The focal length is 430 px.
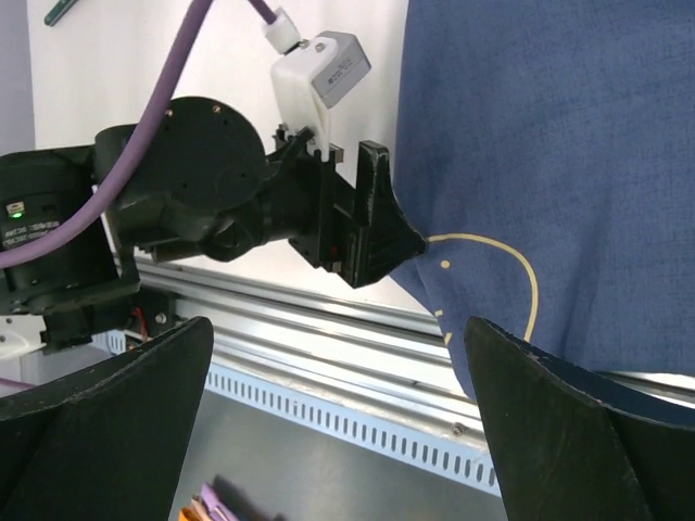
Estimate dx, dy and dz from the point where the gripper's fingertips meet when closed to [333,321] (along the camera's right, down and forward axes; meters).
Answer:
(-0.010, 0.040, 0.296)

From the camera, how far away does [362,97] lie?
1.305ft

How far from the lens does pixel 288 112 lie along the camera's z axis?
28.2 cm

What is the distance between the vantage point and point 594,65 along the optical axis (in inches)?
12.13

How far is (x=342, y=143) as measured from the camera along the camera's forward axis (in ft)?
1.355

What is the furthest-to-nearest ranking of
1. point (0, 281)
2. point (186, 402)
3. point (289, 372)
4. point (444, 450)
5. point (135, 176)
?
point (289, 372)
point (444, 450)
point (0, 281)
point (135, 176)
point (186, 402)

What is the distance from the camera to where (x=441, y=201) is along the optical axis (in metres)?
0.360

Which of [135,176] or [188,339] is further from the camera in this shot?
[135,176]

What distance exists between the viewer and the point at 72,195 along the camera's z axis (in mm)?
221

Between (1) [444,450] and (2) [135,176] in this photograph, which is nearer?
(2) [135,176]

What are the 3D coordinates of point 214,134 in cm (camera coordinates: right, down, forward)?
(-6.1, -5.9, 19.4)

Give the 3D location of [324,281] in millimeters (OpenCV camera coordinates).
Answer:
(-24, 18, 444)

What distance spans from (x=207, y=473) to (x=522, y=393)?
0.575m

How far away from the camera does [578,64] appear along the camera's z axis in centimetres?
31.3

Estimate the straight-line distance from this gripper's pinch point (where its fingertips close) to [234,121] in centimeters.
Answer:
11.1

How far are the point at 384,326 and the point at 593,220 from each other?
7.97 inches

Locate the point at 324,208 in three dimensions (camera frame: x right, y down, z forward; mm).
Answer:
(-15, -37, 282)

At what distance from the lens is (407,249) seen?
0.329 meters

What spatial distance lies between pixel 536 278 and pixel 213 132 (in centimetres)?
27.0

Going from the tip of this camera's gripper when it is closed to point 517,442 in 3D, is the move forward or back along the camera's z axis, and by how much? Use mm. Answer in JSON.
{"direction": "back", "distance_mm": 44}

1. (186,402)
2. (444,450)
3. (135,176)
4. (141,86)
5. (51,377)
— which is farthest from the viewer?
(51,377)

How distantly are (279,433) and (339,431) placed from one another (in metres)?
0.084

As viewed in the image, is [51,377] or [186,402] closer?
[186,402]

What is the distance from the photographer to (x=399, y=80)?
38.0cm

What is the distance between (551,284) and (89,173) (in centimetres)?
33.1

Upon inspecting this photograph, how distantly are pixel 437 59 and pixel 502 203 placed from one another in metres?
0.135

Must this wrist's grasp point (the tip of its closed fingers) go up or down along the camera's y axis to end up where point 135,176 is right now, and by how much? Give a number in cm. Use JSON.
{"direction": "up", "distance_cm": 5.8}
